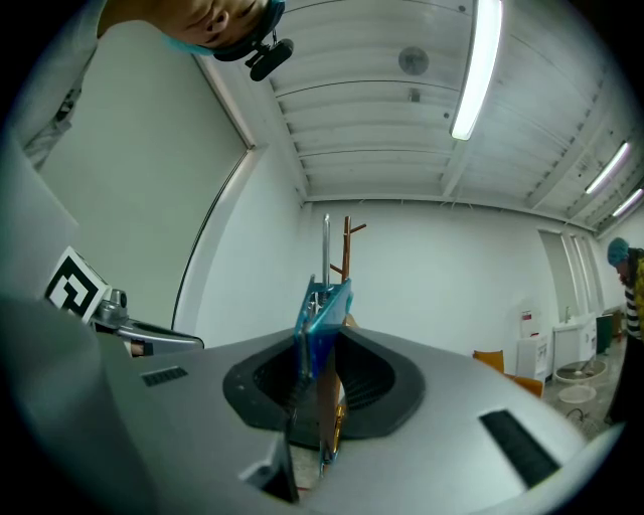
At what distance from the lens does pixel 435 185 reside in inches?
66.06

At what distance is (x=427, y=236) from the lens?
64.29 inches

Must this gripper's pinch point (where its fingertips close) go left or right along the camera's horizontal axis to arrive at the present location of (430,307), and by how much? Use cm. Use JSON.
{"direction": "right", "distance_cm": 107.9}

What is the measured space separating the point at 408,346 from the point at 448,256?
196.4 centimetres

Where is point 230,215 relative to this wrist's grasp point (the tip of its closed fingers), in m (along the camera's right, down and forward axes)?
(-0.621, -0.307, 0.787)

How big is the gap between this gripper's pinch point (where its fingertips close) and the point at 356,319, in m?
1.537

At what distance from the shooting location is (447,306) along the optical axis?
4.232ft

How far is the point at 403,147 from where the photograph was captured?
53.20 inches

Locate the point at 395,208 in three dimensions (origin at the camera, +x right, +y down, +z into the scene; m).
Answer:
(0.935, -0.606, 1.879)

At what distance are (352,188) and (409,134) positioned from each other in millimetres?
955

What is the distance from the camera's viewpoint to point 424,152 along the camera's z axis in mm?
1331

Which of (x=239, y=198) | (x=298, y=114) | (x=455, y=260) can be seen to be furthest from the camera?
(x=455, y=260)

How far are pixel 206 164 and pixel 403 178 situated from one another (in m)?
2.101

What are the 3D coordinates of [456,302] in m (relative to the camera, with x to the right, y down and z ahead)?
(1.379, 0.511, 1.276)

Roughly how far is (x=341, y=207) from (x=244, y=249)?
146.0 cm

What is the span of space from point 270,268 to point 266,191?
70.9 centimetres

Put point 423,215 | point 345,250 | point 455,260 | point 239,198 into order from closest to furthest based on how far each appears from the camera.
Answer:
1. point 345,250
2. point 239,198
3. point 455,260
4. point 423,215

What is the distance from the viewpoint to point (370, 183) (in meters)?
1.915

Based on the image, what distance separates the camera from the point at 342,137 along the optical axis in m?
1.381

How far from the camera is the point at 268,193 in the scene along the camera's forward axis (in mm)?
1300

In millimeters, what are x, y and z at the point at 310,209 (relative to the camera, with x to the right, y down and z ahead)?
(-222, -637, 2121)

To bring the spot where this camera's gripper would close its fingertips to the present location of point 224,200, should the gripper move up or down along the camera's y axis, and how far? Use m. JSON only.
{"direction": "up", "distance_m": 0.457}

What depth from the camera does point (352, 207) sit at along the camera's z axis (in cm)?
203.4

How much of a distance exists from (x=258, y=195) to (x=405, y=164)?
166.0 cm

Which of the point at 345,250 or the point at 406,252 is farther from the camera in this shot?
the point at 406,252

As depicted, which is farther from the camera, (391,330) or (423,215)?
(423,215)
